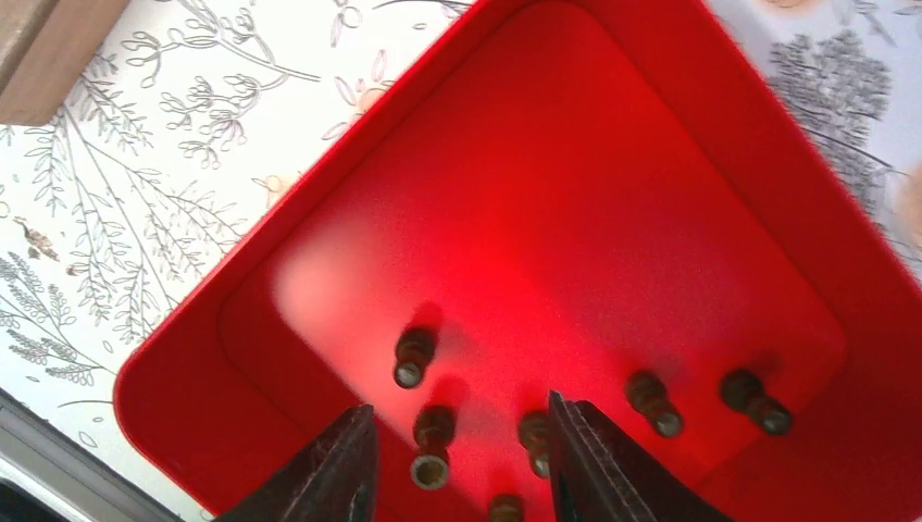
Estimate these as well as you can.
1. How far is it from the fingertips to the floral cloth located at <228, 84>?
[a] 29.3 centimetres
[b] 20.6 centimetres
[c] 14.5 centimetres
[c] 14.5 centimetres
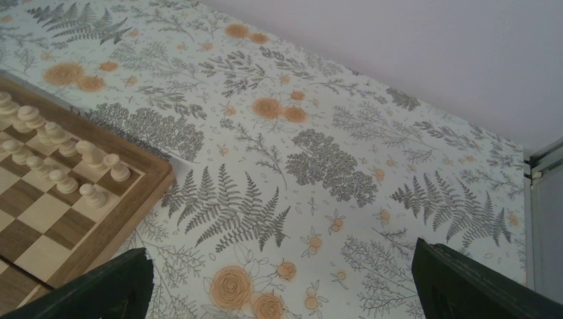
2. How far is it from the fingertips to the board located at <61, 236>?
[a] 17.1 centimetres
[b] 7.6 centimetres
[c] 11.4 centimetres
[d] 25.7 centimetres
[d] 25.7 centimetres
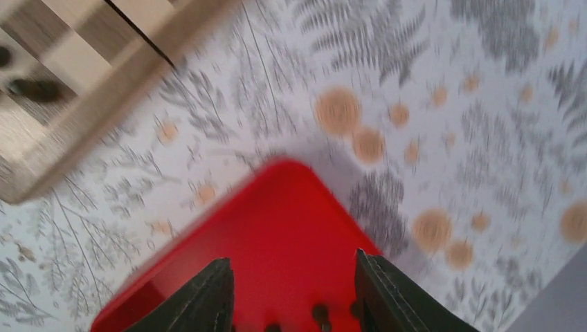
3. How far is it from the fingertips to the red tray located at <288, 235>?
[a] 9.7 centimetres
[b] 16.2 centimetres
[b] 16.2 centimetres
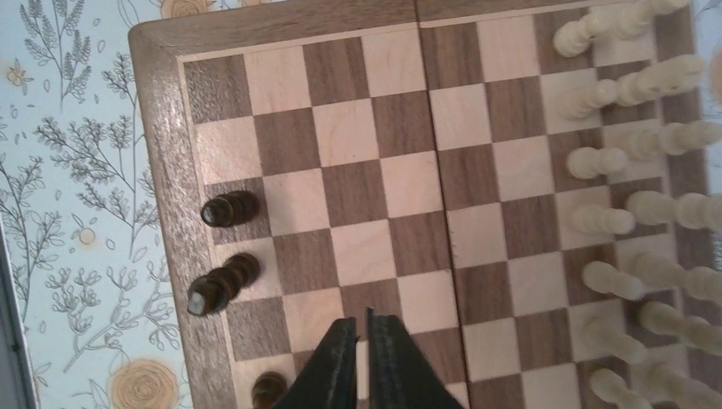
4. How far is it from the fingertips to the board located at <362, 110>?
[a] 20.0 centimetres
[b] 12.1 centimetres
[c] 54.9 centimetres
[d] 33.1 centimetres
[b] 12.1 centimetres
